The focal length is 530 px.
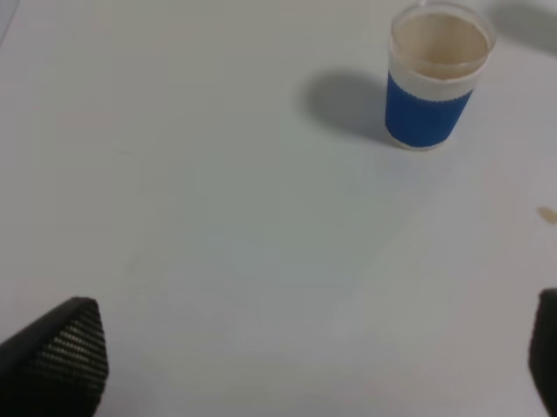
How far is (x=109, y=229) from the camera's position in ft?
1.283

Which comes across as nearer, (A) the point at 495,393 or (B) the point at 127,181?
(A) the point at 495,393

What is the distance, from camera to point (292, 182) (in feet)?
1.362

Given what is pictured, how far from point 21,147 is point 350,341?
0.313 m

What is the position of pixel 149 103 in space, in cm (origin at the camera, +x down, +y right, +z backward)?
(-9.0, -11.4, -47.0)

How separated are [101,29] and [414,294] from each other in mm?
398

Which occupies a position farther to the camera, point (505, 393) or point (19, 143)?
point (19, 143)

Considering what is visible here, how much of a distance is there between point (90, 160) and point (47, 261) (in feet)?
0.317

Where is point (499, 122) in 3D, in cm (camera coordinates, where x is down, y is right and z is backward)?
(-7.0, 18.6, -44.9)

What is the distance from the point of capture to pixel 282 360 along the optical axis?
1.062ft

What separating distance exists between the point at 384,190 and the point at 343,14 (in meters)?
0.219

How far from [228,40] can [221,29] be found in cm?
1.7

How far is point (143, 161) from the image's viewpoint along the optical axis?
432 mm

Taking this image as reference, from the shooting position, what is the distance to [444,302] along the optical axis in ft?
1.133

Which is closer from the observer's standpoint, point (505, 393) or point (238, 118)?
point (505, 393)

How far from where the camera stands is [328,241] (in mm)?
379

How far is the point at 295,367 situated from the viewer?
1.052 feet

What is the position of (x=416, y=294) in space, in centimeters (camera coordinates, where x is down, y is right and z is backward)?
(5.9, 9.1, -35.0)

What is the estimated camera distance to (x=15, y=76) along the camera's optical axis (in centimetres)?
49.6

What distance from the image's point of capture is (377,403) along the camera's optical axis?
305 millimetres

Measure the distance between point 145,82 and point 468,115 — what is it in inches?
11.31
